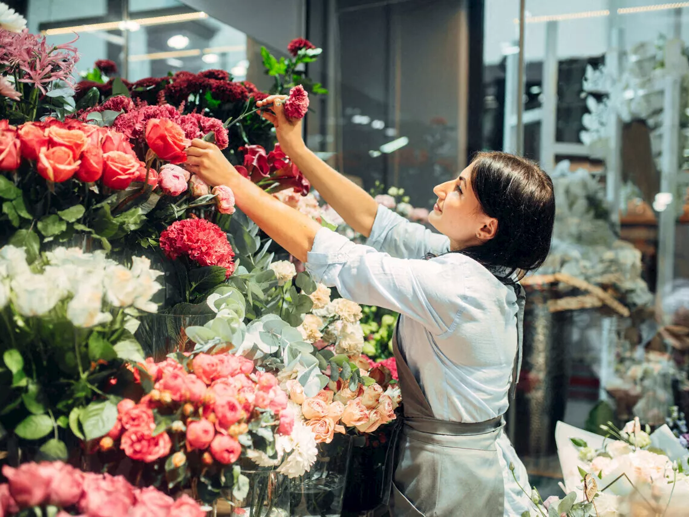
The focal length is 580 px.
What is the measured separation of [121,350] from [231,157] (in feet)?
2.79

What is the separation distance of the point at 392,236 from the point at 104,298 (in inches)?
38.5

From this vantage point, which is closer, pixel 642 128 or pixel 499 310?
pixel 499 310

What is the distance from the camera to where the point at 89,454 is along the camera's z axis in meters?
0.87

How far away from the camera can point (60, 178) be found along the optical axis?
909 mm

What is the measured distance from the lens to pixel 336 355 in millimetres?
1465

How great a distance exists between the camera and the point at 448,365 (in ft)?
4.08

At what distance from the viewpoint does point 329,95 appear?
107 inches

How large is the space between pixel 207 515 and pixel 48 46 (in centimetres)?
94

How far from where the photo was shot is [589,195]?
2.56 m

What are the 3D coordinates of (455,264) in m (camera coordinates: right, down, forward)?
(0.23, 0.01, 1.21)

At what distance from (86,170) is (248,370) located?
0.43 metres

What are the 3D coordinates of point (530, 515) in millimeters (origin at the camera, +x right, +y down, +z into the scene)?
(428, 590, 1330)

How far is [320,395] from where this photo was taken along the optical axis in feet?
4.24

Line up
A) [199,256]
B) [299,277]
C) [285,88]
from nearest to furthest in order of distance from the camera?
[199,256] → [299,277] → [285,88]

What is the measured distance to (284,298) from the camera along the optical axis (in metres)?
1.36

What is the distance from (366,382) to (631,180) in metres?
1.75

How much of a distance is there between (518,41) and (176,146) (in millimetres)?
1973

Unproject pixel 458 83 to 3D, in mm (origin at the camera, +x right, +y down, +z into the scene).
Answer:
(504, -772, 2552)

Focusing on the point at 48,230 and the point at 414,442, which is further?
the point at 414,442

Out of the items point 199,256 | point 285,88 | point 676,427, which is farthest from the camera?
point 676,427

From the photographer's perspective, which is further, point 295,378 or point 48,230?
point 295,378

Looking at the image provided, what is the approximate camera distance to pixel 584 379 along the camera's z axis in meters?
2.59
